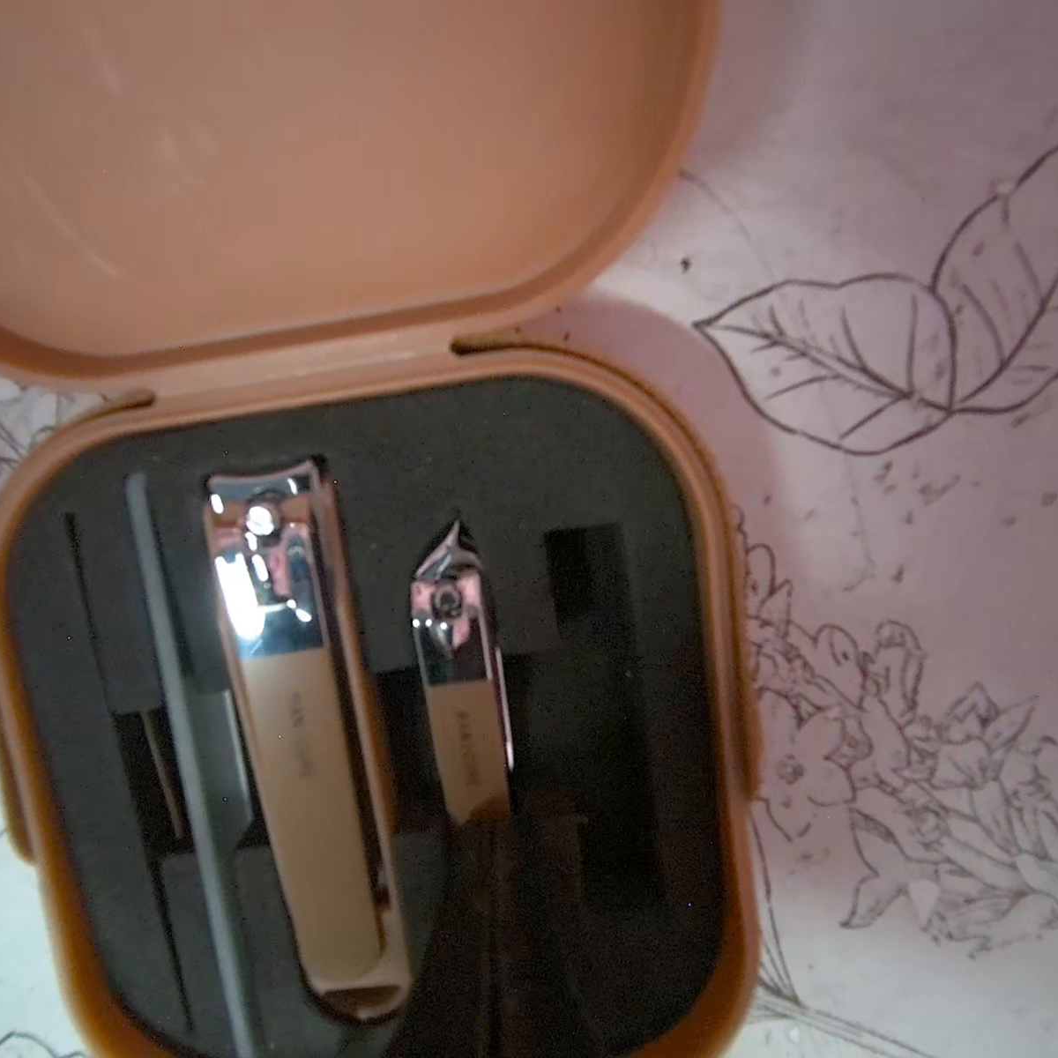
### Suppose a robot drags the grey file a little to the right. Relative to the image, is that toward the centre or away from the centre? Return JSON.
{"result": "toward the centre"}

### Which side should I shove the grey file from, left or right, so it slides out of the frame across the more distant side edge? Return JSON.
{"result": "left"}

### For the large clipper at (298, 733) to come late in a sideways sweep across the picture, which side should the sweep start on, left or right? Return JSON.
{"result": "right"}

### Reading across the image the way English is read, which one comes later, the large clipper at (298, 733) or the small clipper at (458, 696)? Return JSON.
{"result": "the small clipper"}

